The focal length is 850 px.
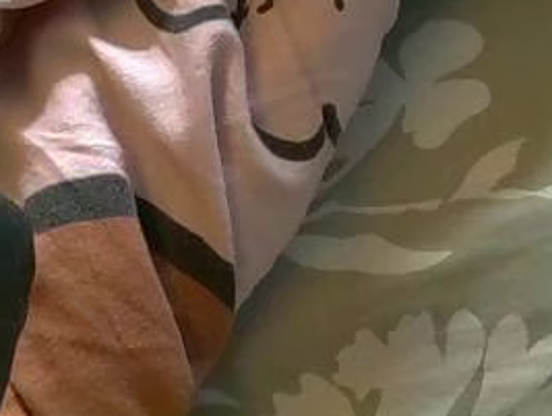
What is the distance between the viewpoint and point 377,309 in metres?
0.23

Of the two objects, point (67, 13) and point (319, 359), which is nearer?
point (67, 13)

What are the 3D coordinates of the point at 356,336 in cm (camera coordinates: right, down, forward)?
(2.2, 3.5, 22.7)

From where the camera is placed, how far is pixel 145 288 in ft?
0.65

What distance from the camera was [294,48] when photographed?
0.20 meters

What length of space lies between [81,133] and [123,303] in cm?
4.2

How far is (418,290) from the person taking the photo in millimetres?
225

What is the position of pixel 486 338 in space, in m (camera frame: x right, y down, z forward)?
(0.056, 0.035, 0.224)

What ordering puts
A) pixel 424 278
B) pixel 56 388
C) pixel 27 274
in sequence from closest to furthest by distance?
pixel 27 274 → pixel 56 388 → pixel 424 278

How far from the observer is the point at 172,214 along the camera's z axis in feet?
0.66

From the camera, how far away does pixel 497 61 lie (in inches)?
9.39

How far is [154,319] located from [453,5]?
13.0 centimetres

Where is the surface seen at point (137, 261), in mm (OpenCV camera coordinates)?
(-33, 13, 196)

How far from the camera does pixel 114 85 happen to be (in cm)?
20.0

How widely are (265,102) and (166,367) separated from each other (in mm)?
68

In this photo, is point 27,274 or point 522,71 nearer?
point 27,274

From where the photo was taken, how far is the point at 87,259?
19.6 centimetres

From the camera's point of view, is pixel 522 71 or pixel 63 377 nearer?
pixel 63 377

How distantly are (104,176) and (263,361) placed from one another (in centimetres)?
6.9

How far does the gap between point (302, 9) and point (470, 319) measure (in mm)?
93

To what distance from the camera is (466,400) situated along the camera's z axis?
22.6 cm

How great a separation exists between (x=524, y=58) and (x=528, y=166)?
33mm

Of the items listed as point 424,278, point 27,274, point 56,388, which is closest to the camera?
point 27,274
